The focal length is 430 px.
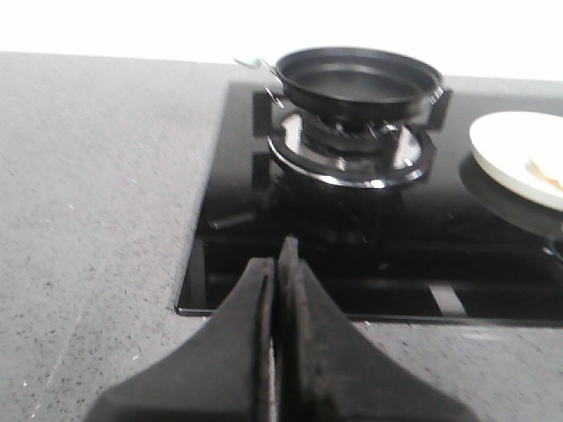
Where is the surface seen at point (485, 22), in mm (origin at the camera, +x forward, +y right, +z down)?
(678, 316, -264)

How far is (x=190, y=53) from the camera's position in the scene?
2.303 feet

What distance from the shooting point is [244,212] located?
37.3 cm

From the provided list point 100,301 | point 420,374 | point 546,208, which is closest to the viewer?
point 420,374

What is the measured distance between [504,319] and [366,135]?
0.204 m

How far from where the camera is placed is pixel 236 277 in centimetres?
30.9

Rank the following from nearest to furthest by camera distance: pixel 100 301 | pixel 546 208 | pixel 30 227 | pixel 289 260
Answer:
pixel 289 260 < pixel 100 301 < pixel 30 227 < pixel 546 208

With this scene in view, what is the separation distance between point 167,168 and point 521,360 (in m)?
0.333

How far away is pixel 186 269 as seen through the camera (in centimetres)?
31.3

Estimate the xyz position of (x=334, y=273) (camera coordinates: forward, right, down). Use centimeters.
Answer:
(31.7, 3.9, 6.1)

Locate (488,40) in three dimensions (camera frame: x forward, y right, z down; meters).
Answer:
(0.696, 0.330, -0.241)

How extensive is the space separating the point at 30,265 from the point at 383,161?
1.024ft

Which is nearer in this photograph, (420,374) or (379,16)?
(420,374)

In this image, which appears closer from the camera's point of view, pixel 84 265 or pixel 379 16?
pixel 84 265

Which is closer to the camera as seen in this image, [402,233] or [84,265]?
[84,265]

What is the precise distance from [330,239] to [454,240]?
10.2 cm

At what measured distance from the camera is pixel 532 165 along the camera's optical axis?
17.85 inches

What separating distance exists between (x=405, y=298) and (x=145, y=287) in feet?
0.591

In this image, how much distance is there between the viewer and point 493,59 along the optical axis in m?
0.715

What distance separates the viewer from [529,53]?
709 mm

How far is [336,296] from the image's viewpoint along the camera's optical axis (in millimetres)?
299

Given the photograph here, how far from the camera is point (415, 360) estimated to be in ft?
0.862

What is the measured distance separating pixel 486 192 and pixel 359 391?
406 millimetres
